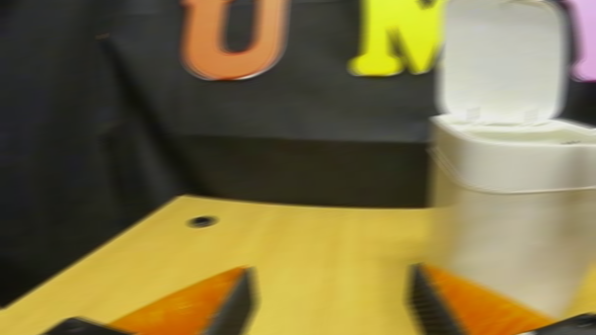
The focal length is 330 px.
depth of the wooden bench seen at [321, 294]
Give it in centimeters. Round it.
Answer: Around 41 cm
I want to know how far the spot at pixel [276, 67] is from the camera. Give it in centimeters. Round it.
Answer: Around 68 cm
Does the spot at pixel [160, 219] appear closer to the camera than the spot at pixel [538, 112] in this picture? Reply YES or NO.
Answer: NO
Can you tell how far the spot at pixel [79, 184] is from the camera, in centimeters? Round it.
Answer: Around 67 cm
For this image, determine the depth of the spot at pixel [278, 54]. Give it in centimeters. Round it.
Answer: Around 68 cm
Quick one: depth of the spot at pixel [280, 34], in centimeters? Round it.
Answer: Around 66 cm
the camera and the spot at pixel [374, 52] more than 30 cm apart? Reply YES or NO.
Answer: YES
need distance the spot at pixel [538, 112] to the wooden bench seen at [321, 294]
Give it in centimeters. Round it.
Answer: Around 40 cm
